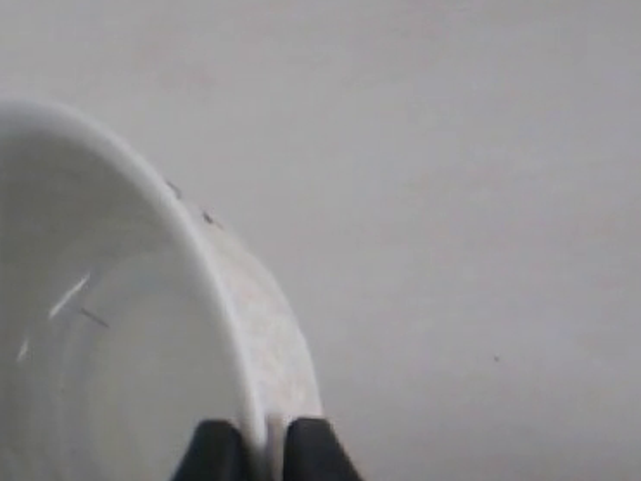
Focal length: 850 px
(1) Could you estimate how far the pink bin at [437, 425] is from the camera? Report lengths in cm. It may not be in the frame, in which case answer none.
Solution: none
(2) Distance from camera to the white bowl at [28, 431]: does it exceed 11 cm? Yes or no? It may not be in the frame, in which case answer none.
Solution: Yes.
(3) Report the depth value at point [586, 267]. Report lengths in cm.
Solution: 33.5 cm.
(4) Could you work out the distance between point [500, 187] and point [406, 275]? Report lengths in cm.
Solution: 5.4 cm.
